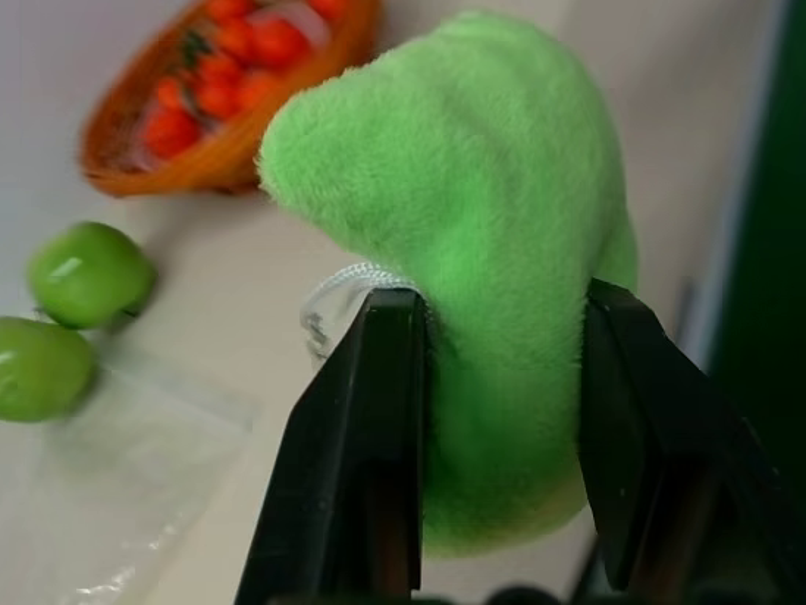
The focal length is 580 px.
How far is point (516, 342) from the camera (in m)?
0.082
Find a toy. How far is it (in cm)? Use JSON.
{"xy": [477, 253], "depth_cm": 8.3}
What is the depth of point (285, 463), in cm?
6.7
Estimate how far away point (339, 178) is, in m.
0.082
